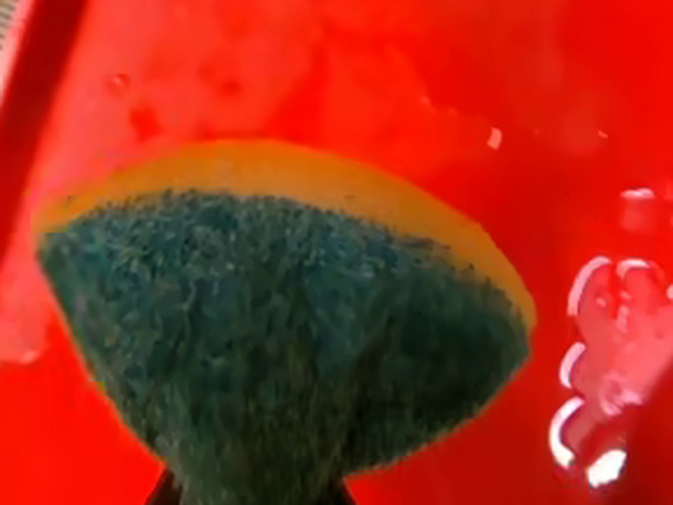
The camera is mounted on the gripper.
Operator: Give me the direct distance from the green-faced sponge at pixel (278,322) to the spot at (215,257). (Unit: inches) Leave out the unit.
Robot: 0.3
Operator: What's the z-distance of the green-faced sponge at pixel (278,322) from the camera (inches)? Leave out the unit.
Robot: 2.9
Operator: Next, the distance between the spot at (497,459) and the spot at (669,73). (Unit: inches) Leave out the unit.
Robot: 5.0
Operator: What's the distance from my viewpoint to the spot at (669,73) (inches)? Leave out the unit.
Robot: 9.3
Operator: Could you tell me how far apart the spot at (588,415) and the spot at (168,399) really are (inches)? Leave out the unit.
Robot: 7.6
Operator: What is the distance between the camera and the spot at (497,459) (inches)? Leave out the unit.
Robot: 9.2
